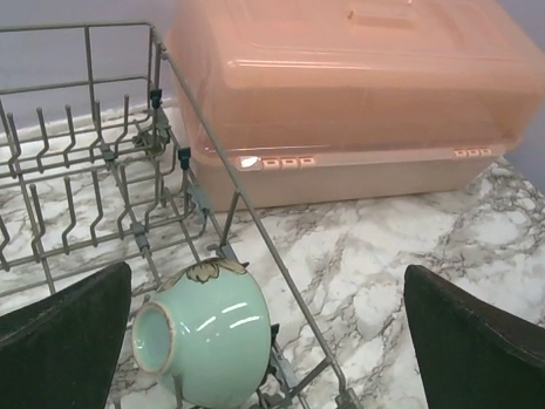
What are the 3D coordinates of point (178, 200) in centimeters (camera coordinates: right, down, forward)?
(-11.0, -0.4, 54.7)

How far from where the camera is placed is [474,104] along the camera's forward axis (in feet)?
1.644

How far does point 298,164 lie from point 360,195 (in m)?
0.159

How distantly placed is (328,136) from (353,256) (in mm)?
162

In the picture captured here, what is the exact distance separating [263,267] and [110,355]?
0.386 meters

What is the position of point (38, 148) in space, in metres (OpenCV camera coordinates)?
(-0.269, -0.064, 0.536)

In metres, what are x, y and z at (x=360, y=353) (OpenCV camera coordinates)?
(0.093, 0.158, 0.478)

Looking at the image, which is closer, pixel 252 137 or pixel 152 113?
pixel 252 137

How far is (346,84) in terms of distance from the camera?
16.79 inches

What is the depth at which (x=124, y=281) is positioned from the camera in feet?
0.478

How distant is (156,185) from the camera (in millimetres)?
471

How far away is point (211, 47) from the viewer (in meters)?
0.404

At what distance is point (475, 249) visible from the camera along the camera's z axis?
1.998 ft

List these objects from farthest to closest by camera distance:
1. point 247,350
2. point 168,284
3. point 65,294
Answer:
point 168,284 > point 247,350 > point 65,294

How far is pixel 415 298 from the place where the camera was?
134 millimetres

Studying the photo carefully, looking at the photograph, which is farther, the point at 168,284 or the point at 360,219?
the point at 360,219

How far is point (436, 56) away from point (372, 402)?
35.7 centimetres

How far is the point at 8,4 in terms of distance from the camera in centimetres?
43.1

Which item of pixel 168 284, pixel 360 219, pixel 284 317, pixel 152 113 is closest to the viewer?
pixel 168 284

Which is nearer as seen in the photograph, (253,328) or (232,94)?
(253,328)

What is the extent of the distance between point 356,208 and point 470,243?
16.5 centimetres

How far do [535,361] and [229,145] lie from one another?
390 mm

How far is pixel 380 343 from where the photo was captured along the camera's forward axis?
0.490 metres
